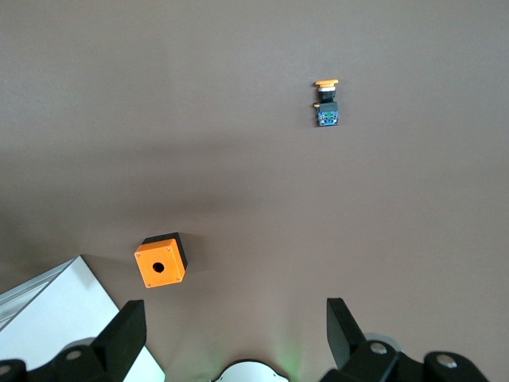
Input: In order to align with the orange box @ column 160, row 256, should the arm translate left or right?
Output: left
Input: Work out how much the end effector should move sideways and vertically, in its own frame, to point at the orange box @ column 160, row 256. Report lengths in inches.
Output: left 6, then down 4
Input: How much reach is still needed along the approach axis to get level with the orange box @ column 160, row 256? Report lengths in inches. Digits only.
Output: 16
